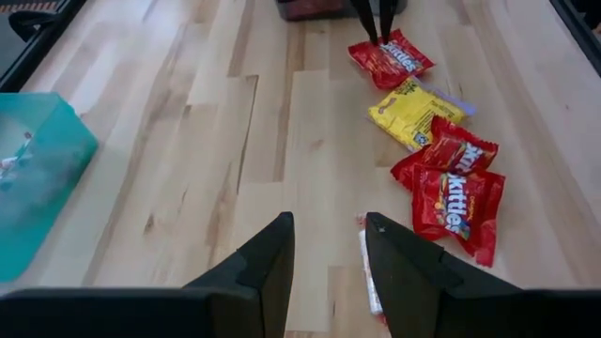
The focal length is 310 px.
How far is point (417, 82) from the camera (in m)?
0.317
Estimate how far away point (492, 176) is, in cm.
24.4
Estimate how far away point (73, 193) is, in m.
0.324
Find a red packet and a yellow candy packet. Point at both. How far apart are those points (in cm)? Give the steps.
Red packet: pixel (455, 202), depth ≈ 23.9 cm
Yellow candy packet: pixel (404, 113), depth ≈ 29.7 cm
Difference across the image ≈ 8.4 cm
Depth difference = 29.7 - 23.9 = 5.8 cm
Distance = √(difference across the image² + depth difference²) = √(8.4² + 5.8²) = 10.2 cm
